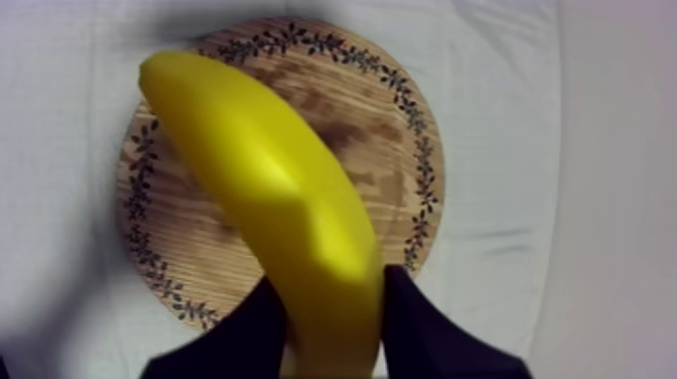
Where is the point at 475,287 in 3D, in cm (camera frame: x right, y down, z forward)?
(15.1, 11.7, 44.4)

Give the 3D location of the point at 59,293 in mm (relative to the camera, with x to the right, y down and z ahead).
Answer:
(-256, 91, 269)

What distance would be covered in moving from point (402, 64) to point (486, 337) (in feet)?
1.17

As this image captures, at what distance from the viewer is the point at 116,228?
28.4 cm

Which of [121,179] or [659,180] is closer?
[121,179]

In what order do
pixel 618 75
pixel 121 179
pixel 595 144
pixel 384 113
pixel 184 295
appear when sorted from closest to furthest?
pixel 121 179 → pixel 184 295 → pixel 384 113 → pixel 618 75 → pixel 595 144

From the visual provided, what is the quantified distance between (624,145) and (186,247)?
1.631 ft

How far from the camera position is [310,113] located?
1.101 ft

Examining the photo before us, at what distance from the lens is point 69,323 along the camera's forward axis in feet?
0.90

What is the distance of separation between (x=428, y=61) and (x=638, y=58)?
27.9 cm

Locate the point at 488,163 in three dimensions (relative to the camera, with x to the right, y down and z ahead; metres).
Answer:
(0.157, -0.030, 0.422)

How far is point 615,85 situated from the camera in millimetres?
399

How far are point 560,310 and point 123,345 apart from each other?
543 mm

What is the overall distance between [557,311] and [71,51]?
2.121ft

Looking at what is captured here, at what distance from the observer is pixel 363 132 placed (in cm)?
35.6

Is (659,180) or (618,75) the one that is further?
(618,75)

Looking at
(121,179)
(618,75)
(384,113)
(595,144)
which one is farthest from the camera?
(595,144)

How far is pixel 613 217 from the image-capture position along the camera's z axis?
41.7cm

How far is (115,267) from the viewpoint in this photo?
0.944 ft

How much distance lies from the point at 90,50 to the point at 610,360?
68.0 cm

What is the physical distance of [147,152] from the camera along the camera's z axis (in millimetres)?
280

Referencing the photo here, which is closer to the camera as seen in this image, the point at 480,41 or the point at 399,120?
the point at 399,120

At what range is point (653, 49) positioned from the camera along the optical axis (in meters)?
0.35
